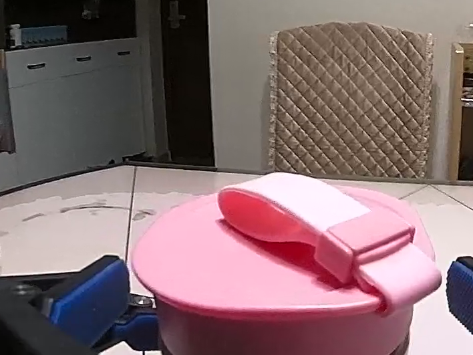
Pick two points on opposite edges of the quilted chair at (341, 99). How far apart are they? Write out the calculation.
Physical span ≈ 39.8 cm
Endpoints: (270, 98), (432, 102)
Apparent span = √((432 − 270)² + (102 − 98)²) = 162 px
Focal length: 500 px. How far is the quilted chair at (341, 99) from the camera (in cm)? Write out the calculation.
Distance from the camera = focal length × physical span ÷ apparent span = 500 × 39.8 ÷ 162 = 122.8 cm
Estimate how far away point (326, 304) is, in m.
0.095
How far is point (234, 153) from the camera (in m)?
1.500
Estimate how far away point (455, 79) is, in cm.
98.2
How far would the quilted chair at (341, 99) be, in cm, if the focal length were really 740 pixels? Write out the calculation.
Distance from the camera = focal length × physical span ÷ apparent span = 740 × 39.8 ÷ 162 = 181.8 cm
